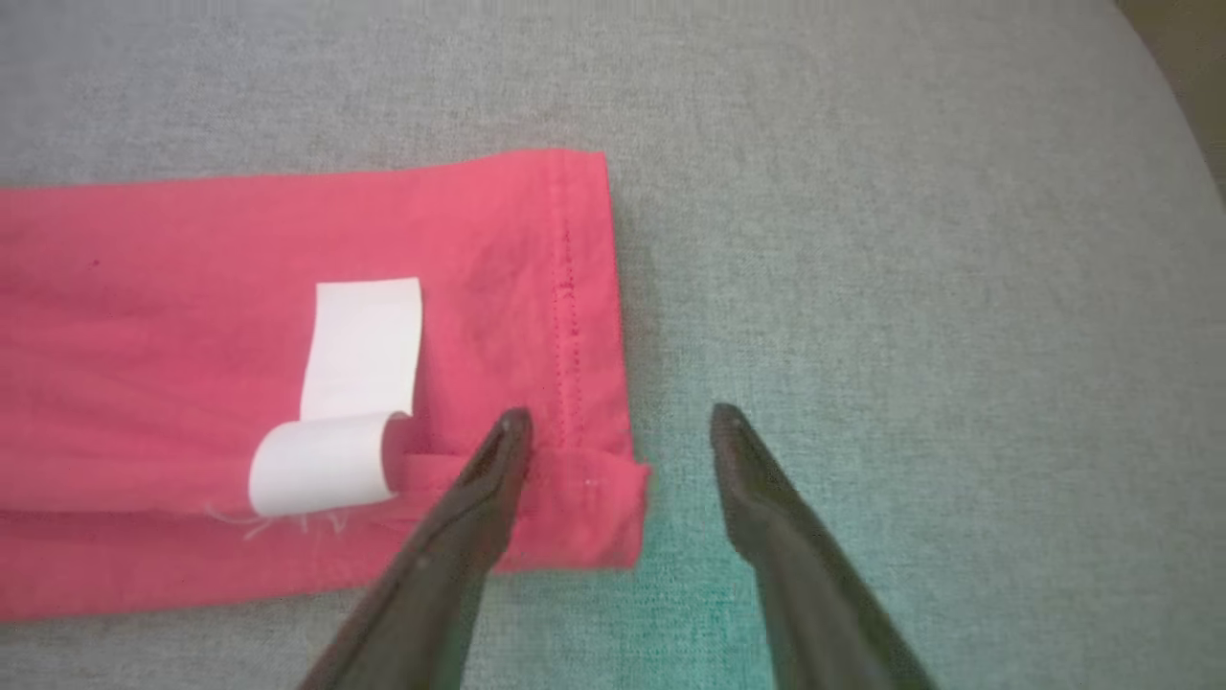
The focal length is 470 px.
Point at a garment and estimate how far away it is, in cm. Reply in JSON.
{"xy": [164, 274], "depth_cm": 12.0}
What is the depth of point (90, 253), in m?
0.119
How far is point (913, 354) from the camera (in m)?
0.143
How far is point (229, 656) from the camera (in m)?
0.117
